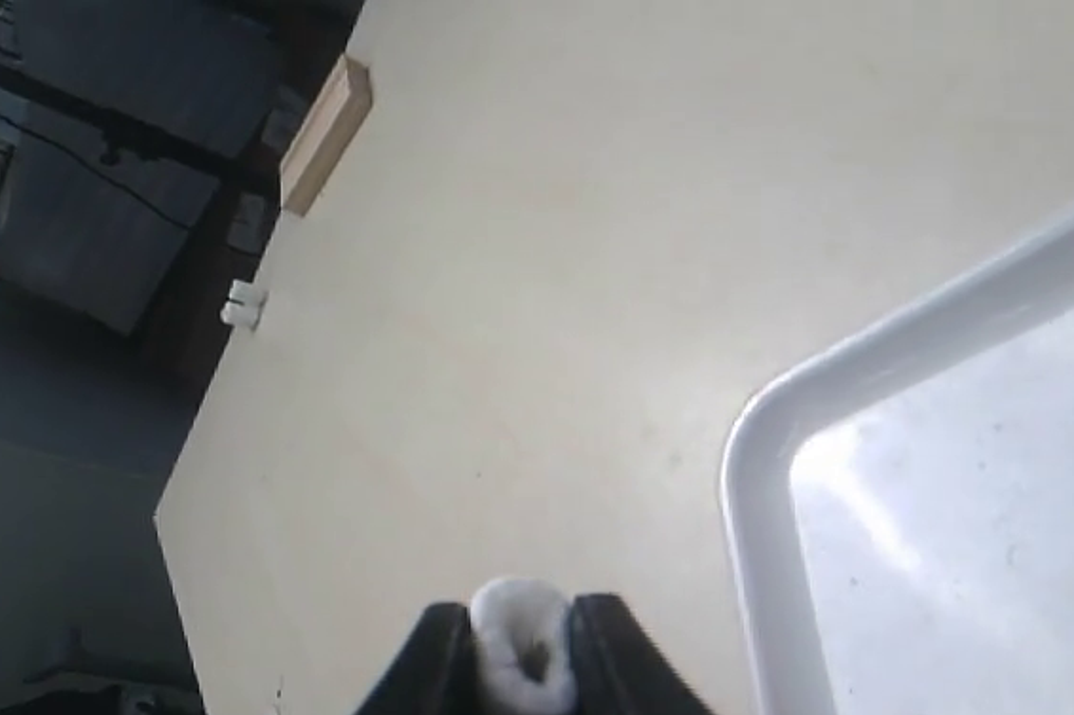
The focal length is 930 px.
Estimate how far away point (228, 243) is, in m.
1.754
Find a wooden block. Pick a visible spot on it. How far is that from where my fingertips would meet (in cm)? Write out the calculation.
Where the fingertips would meet: at (527, 678), depth ≈ 12.0 cm
Wooden block: at (334, 118), depth ≈ 68.6 cm
Ahead = object depth − fingertip depth = 68.6 − 12.0 = 56.6 cm
Right of the fingertips ≈ -13.3 cm
Down from the fingertips ≈ -25.1 cm
Total distance = √(ahead² + right² + down²) = √(56.6² + (-13.3)² + (-25.1)²) = 63.3 cm
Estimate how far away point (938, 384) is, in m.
0.240
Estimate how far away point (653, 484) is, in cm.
31.9
